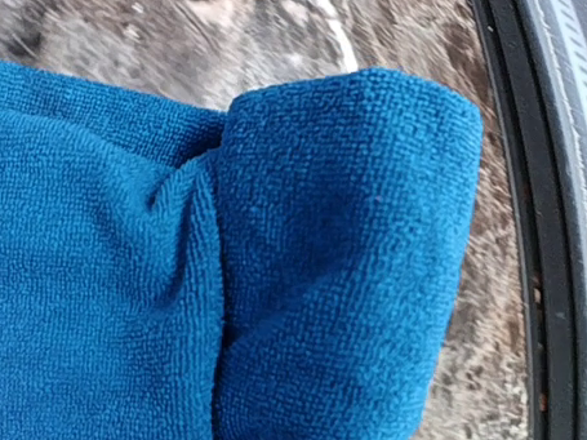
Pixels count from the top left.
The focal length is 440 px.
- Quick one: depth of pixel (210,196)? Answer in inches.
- 3.7 inches.
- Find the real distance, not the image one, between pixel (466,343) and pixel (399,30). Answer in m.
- 0.122 metres.
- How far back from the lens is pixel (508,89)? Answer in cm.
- 18.7 centimetres.
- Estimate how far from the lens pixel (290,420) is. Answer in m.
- 0.071 metres.
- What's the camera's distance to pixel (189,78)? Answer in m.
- 0.119 metres.
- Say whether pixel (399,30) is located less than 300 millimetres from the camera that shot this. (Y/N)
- Y.
